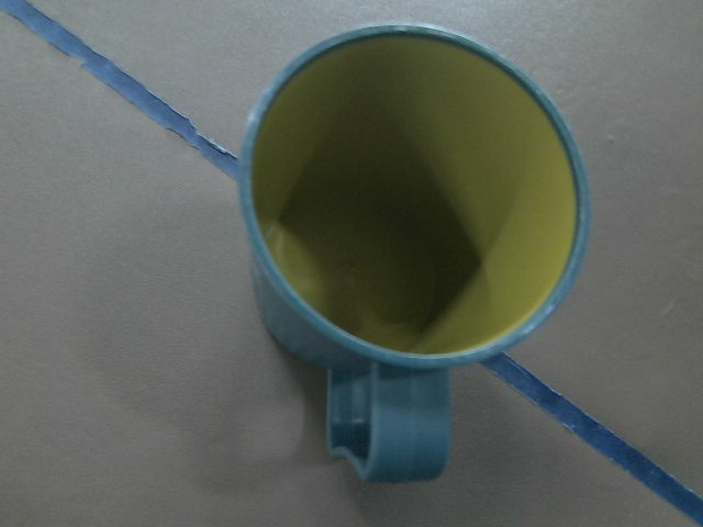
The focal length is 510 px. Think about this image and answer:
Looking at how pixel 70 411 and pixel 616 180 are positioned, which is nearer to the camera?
pixel 70 411

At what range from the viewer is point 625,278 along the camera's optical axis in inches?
9.02

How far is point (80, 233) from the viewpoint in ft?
0.63

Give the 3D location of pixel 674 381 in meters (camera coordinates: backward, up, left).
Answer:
(-0.220, -0.050, -0.139)

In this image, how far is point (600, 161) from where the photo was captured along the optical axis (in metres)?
0.24

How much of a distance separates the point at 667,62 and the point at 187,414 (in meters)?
0.29

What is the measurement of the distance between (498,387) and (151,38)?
206 mm

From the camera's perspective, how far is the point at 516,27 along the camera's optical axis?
0.26 m

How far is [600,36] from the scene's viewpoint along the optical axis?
10.51 inches

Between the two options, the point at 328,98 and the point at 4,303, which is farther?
the point at 4,303

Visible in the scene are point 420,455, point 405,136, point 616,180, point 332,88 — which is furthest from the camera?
point 616,180

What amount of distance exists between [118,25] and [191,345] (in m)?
0.14

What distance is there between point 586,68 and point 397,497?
224 millimetres

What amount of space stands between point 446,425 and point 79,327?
0.14 m

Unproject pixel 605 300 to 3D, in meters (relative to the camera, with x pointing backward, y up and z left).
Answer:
(-0.224, -0.015, -0.111)

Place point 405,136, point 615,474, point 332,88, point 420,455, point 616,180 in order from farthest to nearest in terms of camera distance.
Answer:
point 616,180 > point 615,474 > point 405,136 > point 332,88 > point 420,455

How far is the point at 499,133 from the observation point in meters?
0.14

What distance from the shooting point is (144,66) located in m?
0.21

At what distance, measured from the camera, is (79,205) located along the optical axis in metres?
0.19

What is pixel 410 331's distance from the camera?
20.0 centimetres

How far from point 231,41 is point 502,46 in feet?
0.43

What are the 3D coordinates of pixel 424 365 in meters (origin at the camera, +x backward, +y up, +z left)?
(-0.105, -0.020, -0.015)
